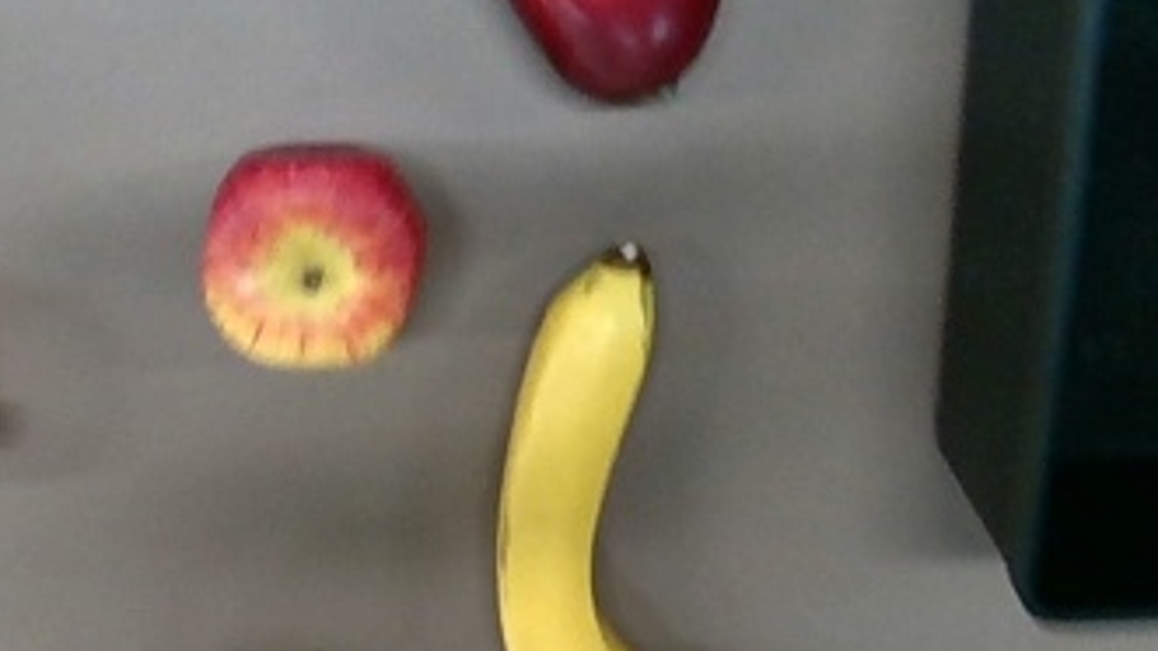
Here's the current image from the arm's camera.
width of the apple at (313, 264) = 6.3 centimeters
